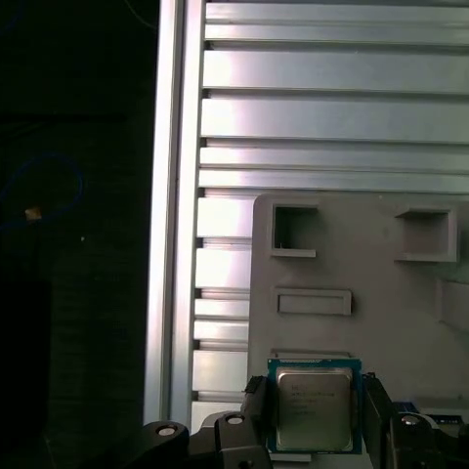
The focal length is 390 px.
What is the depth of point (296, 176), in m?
0.305
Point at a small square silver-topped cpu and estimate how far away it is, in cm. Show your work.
Position in the image: (315, 405)
Opposite edges: (278, 409), (351, 409)
Span in pixels = 351 − 278 = 73 px
Physical span ≈ 2.8 cm
Depth = focal length × physical span / span in pixels = 390 × 2.8 / 73 = 15.0 cm
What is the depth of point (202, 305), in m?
0.303
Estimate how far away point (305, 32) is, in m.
0.309
